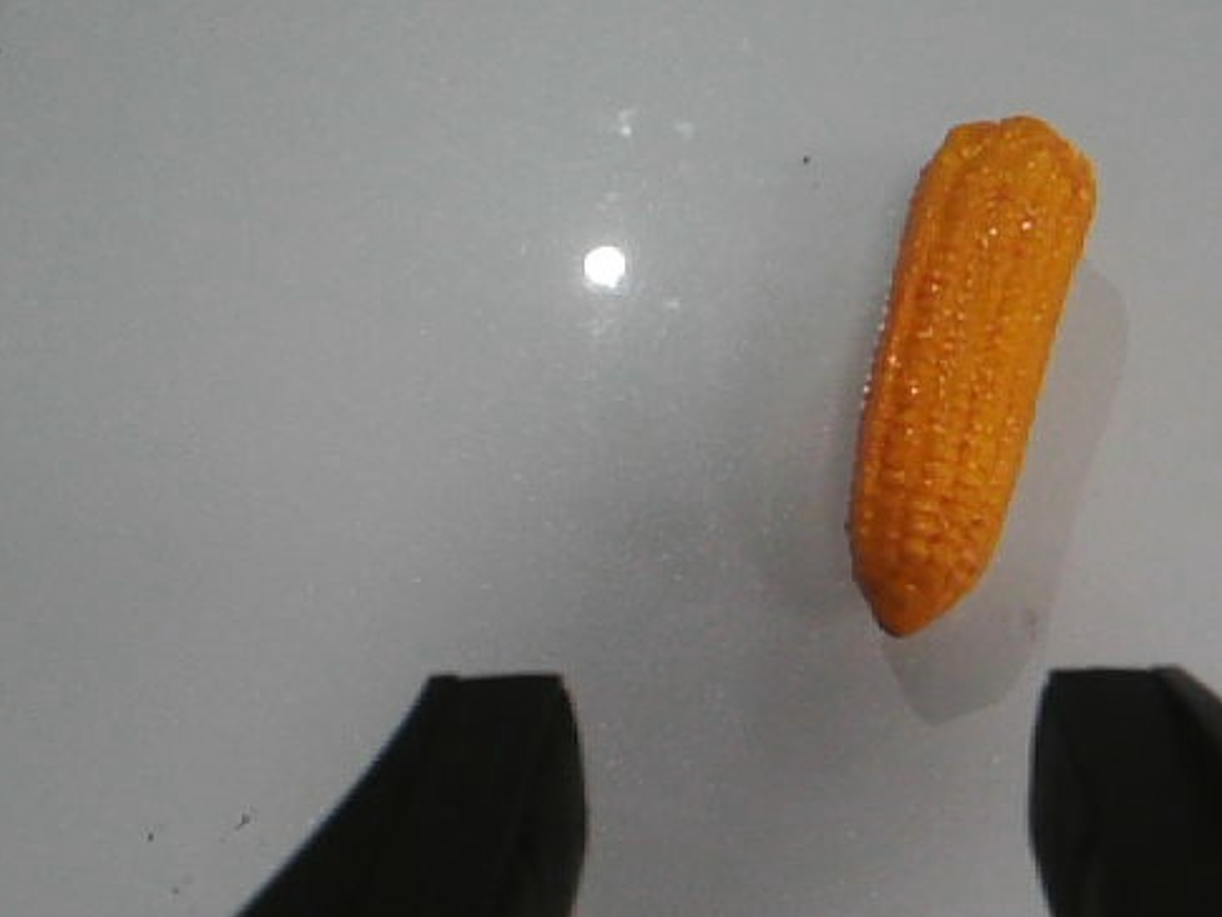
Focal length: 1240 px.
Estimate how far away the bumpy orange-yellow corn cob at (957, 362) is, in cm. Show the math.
Actual span: about 13.5 cm
Endpoints: (882, 625), (1028, 119)
Span in pixels = sqrt((1028 - 882)^2 + (625 - 119)^2) = 527 px
Distance from the camera = focal length * actual span / span in pixels = 1240 * 13.5 / 527 = 31.8 cm
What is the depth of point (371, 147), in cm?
38.1
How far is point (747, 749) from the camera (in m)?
0.304
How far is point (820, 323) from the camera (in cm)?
34.7
